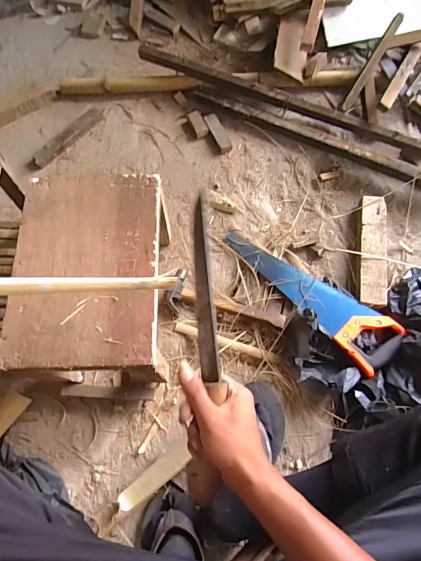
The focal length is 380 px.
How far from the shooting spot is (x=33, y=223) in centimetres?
60.9

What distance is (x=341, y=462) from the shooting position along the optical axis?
21.71 inches

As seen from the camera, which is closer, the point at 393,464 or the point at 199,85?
the point at 393,464

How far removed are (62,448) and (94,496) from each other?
105mm

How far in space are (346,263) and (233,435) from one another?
22.64 inches

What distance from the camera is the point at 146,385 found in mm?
719

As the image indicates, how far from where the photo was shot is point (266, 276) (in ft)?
2.677

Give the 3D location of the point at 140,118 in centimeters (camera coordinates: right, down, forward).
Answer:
(-18.1, -41.9, 97.3)

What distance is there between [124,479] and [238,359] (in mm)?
308

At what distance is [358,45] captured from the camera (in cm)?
101.9

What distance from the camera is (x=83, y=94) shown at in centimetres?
100.1

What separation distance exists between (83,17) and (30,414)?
110.9cm

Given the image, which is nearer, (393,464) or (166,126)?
(393,464)

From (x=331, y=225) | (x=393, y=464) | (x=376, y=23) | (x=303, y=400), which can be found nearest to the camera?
(x=393, y=464)

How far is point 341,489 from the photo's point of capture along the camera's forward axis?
525 millimetres

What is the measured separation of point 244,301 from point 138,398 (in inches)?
11.30

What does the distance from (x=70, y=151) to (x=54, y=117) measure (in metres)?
0.131

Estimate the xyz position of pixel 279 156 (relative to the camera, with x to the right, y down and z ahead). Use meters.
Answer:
(0.171, -0.304, 0.933)

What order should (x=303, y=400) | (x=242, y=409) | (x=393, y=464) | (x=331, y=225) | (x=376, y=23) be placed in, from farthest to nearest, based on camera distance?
(x=376, y=23), (x=331, y=225), (x=303, y=400), (x=393, y=464), (x=242, y=409)

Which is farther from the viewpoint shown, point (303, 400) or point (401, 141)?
point (401, 141)

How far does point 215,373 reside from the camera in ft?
1.413

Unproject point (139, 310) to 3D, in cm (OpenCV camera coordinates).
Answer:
(-10.5, 4.4, 56.5)

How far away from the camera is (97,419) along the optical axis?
709 millimetres
